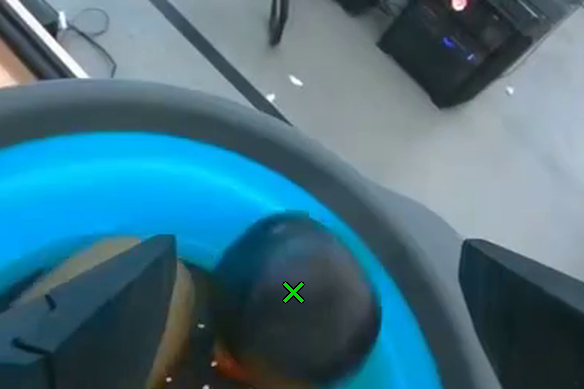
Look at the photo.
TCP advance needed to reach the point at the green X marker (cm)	3
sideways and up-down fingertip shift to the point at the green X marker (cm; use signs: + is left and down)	(1, 3)
